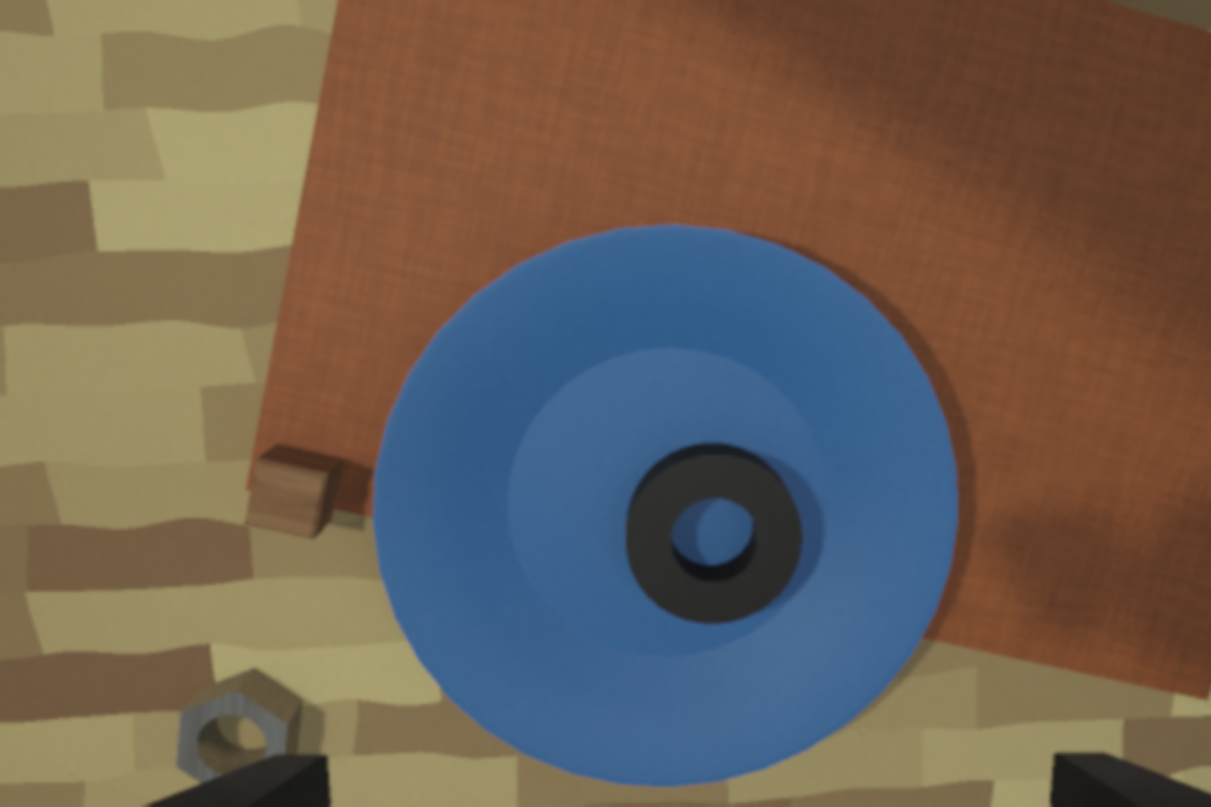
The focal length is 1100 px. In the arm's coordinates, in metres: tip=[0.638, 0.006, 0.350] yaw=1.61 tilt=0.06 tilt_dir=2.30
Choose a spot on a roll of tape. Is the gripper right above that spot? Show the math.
Roll of tape: pixel (732, 577)
Going straight down, the gripper lands at: (654, 389)
Gap right in the picture ≈ 0.028 m
Gap up in the picture ≈ -0.067 m
Picture right, in the arm's axes = (cos(yaw), sin(yaw)) = (cos(1.61), sin(1.61)) = (-0.039, 0.999)
Picture up, in the arm's axes = (-sin(yaw), cos(yaw)) = (-0.999, -0.039)
Move = gap right · picture right + gap up · picture up = 0.028 · (-0.039, 0.999) + (-0.067) · (-0.999, -0.039) = (0.066, 0.031) m
Goal = tip + move = (0.638, 0.006) + (0.066, 0.031) = (0.704, 0.037) m
Length of the move = √(0.066² + 0.031²) = 0.073 m
Lined up (within 0.02 m)? 0.073 ≥ 0.02, so no
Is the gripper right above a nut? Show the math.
Nut: pixel (236, 698)
Going straight down, the gripper lands at: (654, 389)
Gap right in the picture ≈ -0.155 m
Gap up in the picture ≈ -0.113 m
Picture right, in the arm's axes = (cos(yaw), sin(yaw)) = (cos(1.61), sin(1.61)) = (-0.039, 0.999)
Picture up, in the arm's axes = (-sin(yaw), cos(yaw)) = (-0.999, -0.039)
Move = gap right · picture right + gap up · picture up = -0.155 · (-0.039, 0.999) + (-0.113) · (-0.999, -0.039) = (0.119, -0.150) m
Goal = tip + move = (0.638, 0.006) + (0.119, -0.150) = (0.757, -0.144) m
Length of the move = √(0.119² + (-0.150)²) = 0.191 m
Lined up (within 0.02 m)? 0.191 ≥ 0.02, so no
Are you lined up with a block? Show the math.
Block: pixel (294, 492)
Going straight down, the gripper lands at: (654, 389)
Gap right in the picture ≈ -0.126 m
Gap up in the picture ≈ -0.032 m
Picture right, in the arm's axes = (cos(yaw), sin(yaw)) = (cos(1.61), sin(1.61)) = (-0.039, 0.999)
Picture up, in the arm's axes = (-sin(yaw), cos(yaw)) = (-0.999, -0.039)
Move = gap right · picture right + gap up · picture up = -0.126 · (-0.039, 0.999) + (-0.032) · (-0.999, -0.039) = (0.037, -0.125) m
Goal = tip + move = (0.638, 0.006) + (0.037, -0.125) = (0.675, -0.119) m
Length of the move = √(0.037² + (-0.125)²) = 0.130 m
Lined up (within 0.02 m)? 0.130 ≥ 0.02, so no
